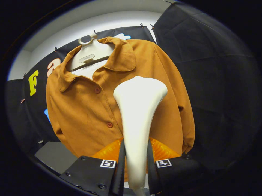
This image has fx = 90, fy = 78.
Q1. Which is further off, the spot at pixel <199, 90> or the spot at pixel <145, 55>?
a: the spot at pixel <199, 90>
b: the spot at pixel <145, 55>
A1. a: the spot at pixel <199, 90>

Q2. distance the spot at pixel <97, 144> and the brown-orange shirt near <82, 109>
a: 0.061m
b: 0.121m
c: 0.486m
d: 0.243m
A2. b: 0.121m

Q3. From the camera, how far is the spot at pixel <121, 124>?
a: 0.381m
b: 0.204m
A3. b: 0.204m

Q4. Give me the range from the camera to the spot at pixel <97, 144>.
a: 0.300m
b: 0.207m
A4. b: 0.207m

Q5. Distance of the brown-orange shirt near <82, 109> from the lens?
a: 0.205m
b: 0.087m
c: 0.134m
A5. a: 0.205m

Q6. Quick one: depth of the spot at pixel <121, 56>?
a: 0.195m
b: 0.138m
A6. a: 0.195m

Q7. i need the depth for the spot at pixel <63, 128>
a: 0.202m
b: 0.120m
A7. a: 0.202m

